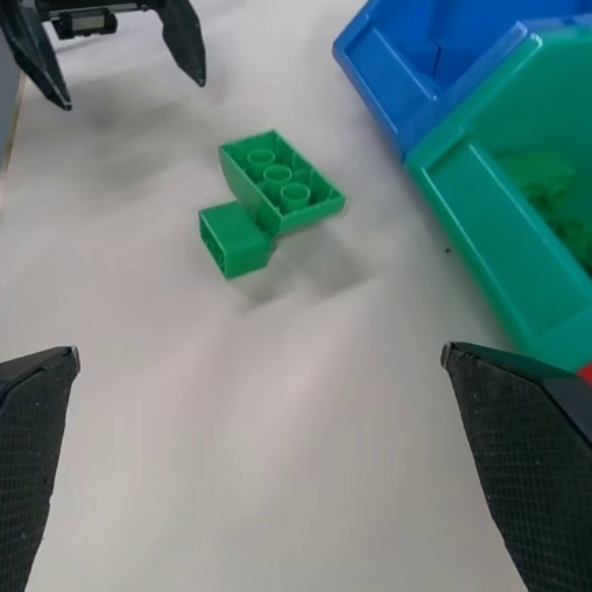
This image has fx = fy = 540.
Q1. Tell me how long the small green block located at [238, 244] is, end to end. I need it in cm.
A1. Around 3.3 cm, longest side.

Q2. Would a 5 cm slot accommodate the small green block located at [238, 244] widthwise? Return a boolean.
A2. True

